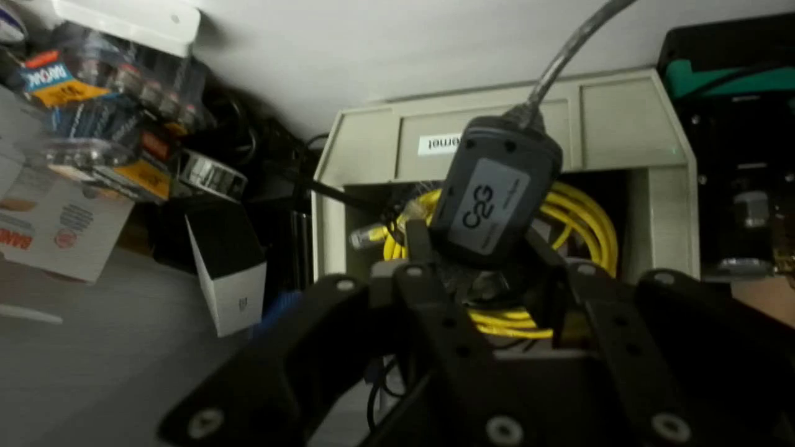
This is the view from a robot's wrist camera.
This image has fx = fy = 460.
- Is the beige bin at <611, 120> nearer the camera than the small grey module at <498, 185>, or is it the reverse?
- Going with the small grey module.
